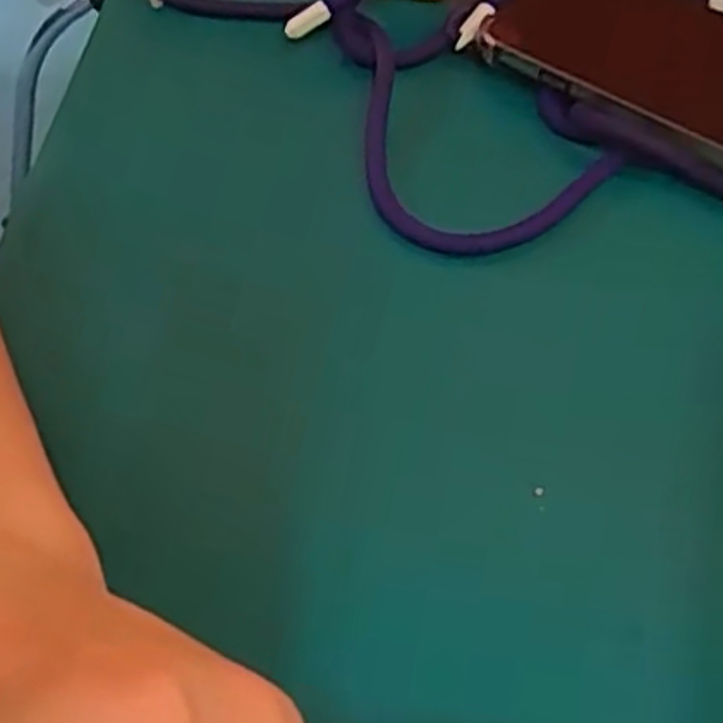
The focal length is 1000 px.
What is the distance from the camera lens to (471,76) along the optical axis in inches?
16.39

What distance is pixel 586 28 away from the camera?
0.440 meters

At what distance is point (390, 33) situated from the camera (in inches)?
16.78

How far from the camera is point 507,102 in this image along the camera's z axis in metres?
0.405

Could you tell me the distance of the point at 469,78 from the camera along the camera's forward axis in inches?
16.38

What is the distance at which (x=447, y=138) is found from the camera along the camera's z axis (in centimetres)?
39.7

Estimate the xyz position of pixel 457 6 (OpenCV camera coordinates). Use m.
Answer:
(0.043, -0.157, 0.433)

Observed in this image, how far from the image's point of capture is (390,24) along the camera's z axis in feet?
1.416

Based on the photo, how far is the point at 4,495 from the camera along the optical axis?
20.5cm

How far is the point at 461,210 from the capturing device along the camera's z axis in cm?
37.1
